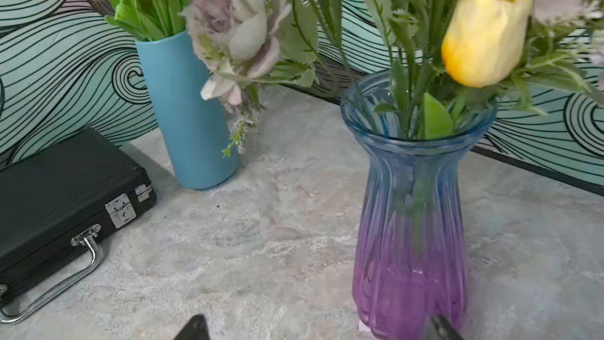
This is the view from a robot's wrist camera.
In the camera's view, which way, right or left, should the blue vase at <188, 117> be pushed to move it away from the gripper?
left

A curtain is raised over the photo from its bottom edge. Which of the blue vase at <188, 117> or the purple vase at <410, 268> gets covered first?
the purple vase

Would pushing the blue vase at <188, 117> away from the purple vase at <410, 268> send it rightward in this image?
no

